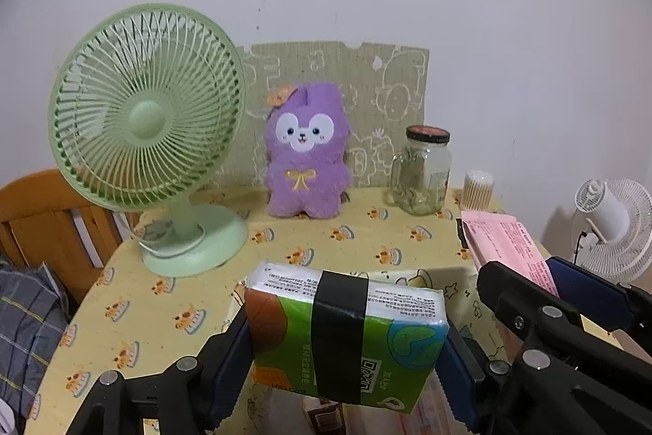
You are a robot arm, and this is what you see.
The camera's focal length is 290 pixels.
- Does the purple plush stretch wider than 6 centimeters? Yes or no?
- yes
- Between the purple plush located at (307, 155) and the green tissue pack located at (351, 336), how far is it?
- 36.6 centimeters
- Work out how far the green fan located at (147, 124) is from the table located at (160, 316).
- 21.2 centimeters
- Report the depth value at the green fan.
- 20.2 centimeters
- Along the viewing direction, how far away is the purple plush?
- 42.2 centimeters
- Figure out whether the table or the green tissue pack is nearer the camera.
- the green tissue pack
